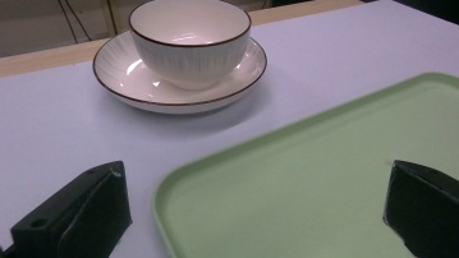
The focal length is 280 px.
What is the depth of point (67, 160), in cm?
22.3
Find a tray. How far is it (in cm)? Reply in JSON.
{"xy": [279, 239], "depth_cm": 18.3}
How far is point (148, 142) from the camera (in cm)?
24.3
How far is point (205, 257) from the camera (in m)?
0.172
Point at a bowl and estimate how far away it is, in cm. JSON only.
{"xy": [191, 33], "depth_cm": 30.5}
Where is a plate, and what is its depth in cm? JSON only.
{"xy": [136, 86], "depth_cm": 29.4}
